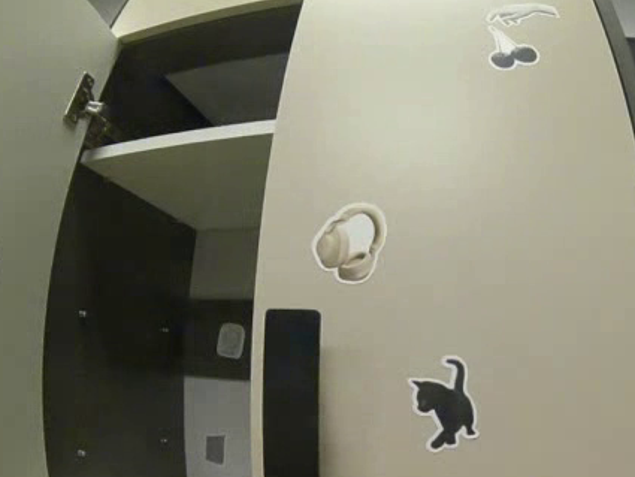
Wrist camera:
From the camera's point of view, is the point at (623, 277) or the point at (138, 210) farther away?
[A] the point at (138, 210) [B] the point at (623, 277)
A

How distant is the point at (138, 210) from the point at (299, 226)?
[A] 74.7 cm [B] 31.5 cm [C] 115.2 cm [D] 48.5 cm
B

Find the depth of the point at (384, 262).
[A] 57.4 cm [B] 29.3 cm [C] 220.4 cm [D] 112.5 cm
B

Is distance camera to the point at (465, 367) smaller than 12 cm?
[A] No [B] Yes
A

